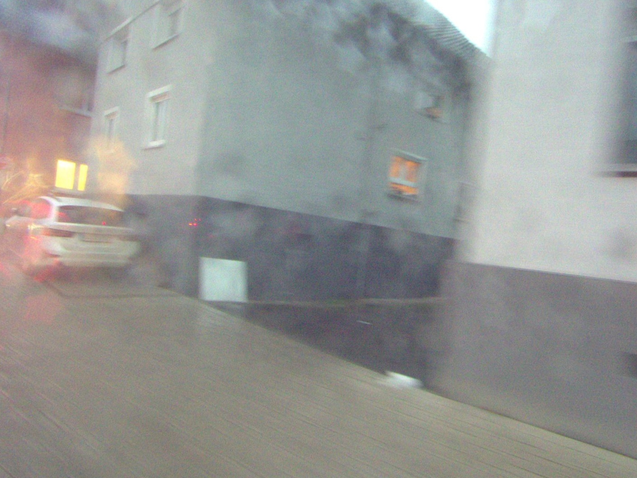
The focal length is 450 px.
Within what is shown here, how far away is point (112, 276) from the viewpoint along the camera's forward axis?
9.38 m

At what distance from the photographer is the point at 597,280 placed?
3.48 metres

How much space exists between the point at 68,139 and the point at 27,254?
1183 cm

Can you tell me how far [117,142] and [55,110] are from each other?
26.3 ft

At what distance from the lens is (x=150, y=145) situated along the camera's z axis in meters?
11.0

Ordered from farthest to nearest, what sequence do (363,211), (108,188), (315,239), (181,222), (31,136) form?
(31,136) → (108,188) → (363,211) → (315,239) → (181,222)

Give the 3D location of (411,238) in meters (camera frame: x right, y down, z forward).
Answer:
(2.70, 0.00, 12.77)

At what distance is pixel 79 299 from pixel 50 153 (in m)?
13.2

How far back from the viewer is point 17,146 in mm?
17550

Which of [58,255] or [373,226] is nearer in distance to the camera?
[58,255]

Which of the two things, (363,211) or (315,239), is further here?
(363,211)

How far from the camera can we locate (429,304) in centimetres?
1244

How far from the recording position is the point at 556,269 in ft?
12.3

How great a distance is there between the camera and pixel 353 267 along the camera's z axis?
1139 cm

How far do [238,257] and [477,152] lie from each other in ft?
19.3

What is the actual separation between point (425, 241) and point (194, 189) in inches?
284

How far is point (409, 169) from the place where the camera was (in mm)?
13190

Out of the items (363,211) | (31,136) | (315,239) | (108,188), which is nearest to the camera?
(315,239)

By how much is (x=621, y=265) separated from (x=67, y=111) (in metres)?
20.3

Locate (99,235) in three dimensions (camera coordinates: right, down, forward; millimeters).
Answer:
(-3966, -63, 8436)

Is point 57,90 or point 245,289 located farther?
point 57,90

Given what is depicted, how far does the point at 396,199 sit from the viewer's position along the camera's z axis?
41.0 feet

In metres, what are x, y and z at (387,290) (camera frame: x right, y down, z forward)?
(1.93, 1.37, 12.23)
